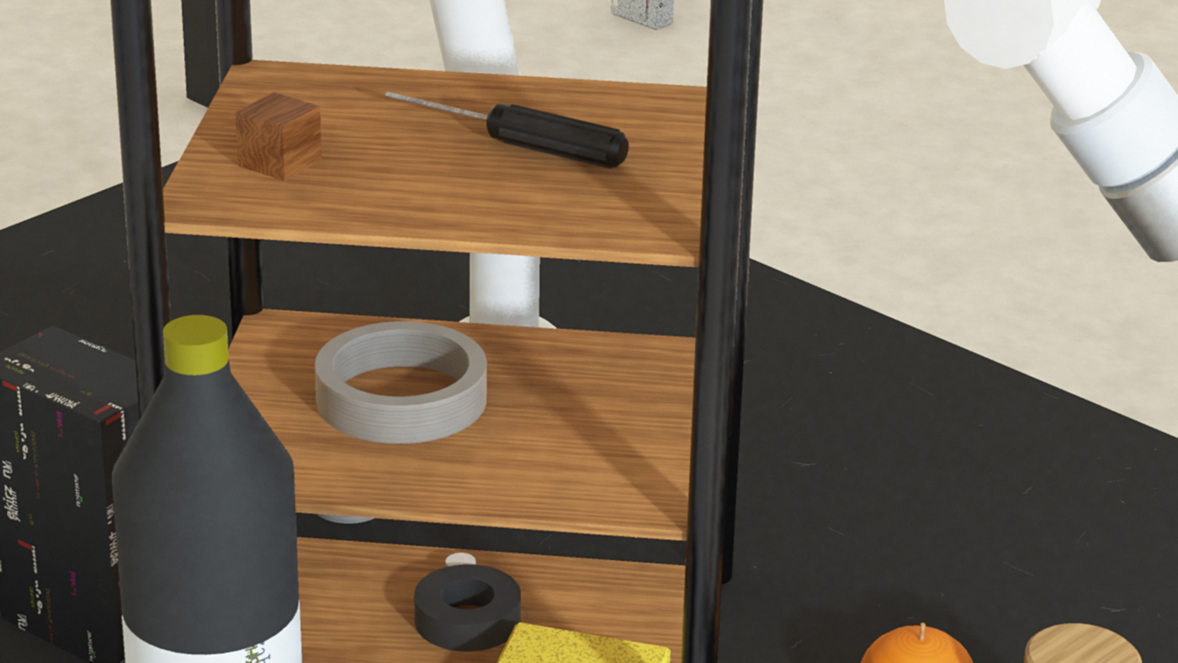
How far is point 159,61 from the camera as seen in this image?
471.3cm

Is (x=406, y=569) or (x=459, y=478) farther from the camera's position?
(x=406, y=569)

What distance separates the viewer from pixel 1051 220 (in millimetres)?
4234

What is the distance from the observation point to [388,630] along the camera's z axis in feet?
5.235

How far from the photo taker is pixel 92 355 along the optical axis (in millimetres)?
1538

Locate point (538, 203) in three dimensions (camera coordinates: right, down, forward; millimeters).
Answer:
(-25, -65, 1374)

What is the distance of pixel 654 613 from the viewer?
5.303ft

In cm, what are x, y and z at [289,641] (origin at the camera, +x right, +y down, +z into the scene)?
(-14.9, 15.4, 134.3)

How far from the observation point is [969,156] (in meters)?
4.436

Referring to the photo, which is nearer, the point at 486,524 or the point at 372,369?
the point at 486,524

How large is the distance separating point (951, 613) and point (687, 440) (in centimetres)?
24.9

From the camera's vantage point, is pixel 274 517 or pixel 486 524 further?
pixel 486 524

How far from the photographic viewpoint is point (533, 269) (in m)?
1.814

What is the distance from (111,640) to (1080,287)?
269.9 cm

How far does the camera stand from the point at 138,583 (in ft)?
4.287

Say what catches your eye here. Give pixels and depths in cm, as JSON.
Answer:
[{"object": "bottle", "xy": [205, 517], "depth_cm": 127.6}]

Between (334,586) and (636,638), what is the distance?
0.619 feet

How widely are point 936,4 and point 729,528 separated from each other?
350.3 centimetres
